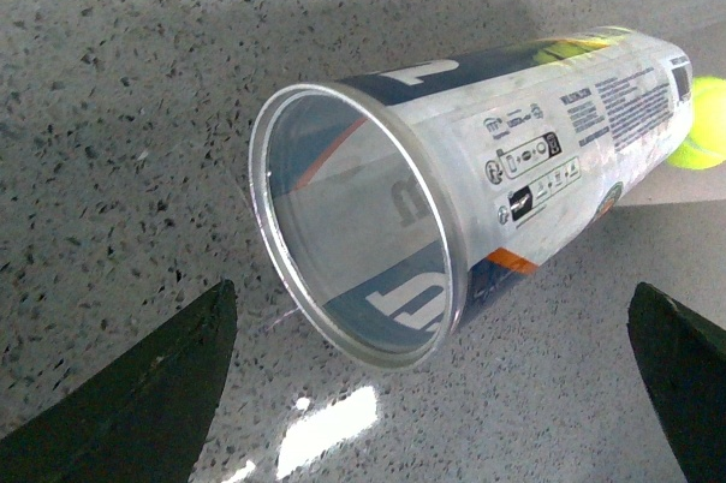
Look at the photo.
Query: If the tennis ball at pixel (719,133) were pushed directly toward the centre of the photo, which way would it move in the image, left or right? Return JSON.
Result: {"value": "left"}
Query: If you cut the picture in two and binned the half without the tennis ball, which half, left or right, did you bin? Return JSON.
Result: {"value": "left"}
